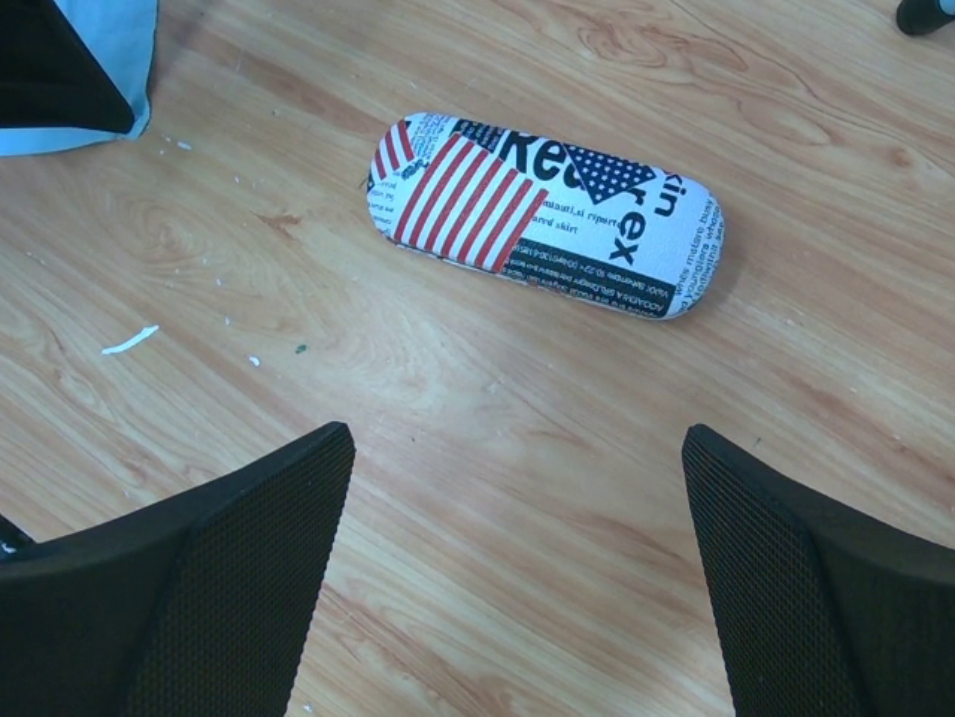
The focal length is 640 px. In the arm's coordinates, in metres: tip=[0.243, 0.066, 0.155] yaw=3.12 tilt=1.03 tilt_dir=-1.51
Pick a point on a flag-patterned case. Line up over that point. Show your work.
Flag-patterned case: pixel (579, 223)
Where the gripper would land: (568, 448)
Offset right in the picture ≈ 0.008 m
Offset up in the picture ≈ 0.091 m
Picture right, in the arm's axes = (cos(yaw), sin(yaw)) = (cos(3.12), sin(3.12)) = (-1.000, 0.022)
Picture up, in the arm's axes = (-sin(yaw), cos(yaw)) = (-0.022, -1.000)
Move = offset right · picture right + offset up · picture up = 0.008 · (-1.000, 0.022) + 0.091 · (-0.022, -1.000) = (-0.010, -0.091) m
Goal = tip + move = (0.243, 0.066) + (-0.010, -0.091) = (0.233, -0.025) m
Distance to move = √((-0.010)² + (-0.091)²) = 0.092 m
Lined up before the move (within 0.02 m)? 0.092 ≥ 0.02, so no
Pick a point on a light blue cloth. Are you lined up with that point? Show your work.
Light blue cloth: pixel (105, 33)
Where the gripper would land: (568, 448)
Offset right in the picture ≈ -0.260 m
Offset up in the picture ≈ 0.229 m
Picture right, in the arm's axes = (cos(yaw), sin(yaw)) = (cos(3.12), sin(3.12)) = (-1.000, 0.022)
Picture up, in the arm's axes = (-sin(yaw), cos(yaw)) = (-0.022, -1.000)
Move = offset right · picture right + offset up · picture up = -0.260 · (-1.000, 0.022) + 0.229 · (-0.022, -1.000) = (0.255, -0.235) m
Goal = tip + move = (0.243, 0.066) + (0.255, -0.235) = (0.498, -0.169) m
Distance to move = √(0.255² + (-0.235)²) = 0.347 m
Lined up (within 0.02 m)? 0.347 ≥ 0.02, so no
